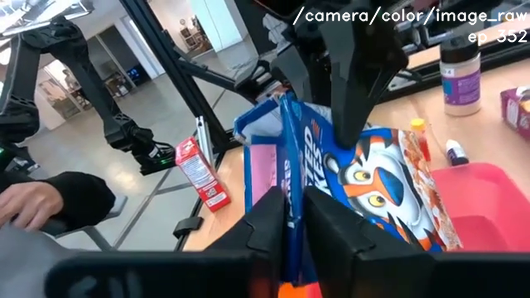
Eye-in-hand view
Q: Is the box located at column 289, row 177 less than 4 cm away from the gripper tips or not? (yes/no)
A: yes
